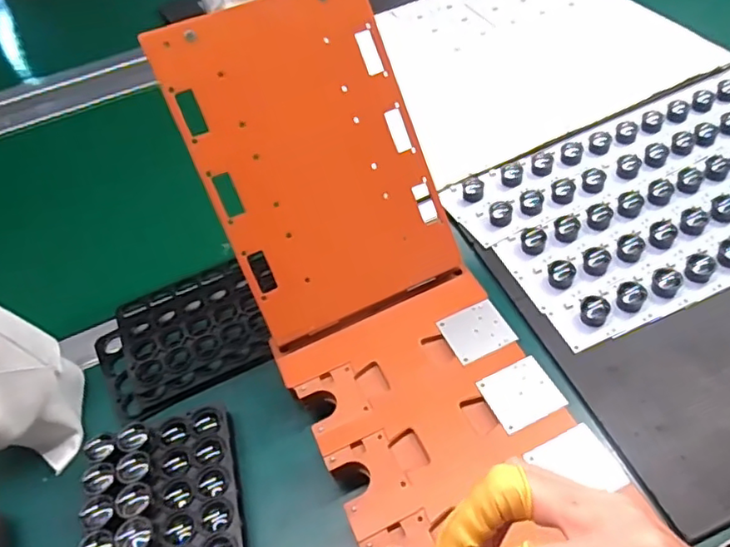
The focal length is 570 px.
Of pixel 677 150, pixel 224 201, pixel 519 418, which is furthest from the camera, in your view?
pixel 677 150

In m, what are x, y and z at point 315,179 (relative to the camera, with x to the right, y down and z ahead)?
(-0.036, -0.069, 0.426)

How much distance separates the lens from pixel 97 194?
3.330ft

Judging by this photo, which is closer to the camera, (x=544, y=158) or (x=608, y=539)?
(x=608, y=539)

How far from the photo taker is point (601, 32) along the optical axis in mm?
704

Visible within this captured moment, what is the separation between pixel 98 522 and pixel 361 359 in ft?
0.654

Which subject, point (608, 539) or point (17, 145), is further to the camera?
point (17, 145)

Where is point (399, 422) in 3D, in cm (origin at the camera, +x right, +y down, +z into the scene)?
(2.4, 10.3, 39.1)

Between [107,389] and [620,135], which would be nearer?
[107,389]

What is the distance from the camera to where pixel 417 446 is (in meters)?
0.379

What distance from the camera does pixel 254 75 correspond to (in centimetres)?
40.9

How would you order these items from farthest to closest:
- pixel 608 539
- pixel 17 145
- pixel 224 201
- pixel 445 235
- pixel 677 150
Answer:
pixel 17 145 > pixel 677 150 > pixel 445 235 > pixel 224 201 > pixel 608 539

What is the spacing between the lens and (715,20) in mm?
1327

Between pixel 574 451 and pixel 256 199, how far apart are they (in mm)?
277

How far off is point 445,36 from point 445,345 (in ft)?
1.645

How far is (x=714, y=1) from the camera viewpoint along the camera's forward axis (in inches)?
50.70

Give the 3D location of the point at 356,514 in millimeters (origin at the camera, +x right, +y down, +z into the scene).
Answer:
(-5, 150, 356)

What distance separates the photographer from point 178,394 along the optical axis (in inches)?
18.39

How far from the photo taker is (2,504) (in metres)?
0.429

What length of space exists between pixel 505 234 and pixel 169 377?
0.316 m

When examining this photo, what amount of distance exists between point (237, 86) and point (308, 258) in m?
0.131

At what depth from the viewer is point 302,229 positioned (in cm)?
42.8

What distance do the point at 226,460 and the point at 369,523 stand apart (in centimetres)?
11.7
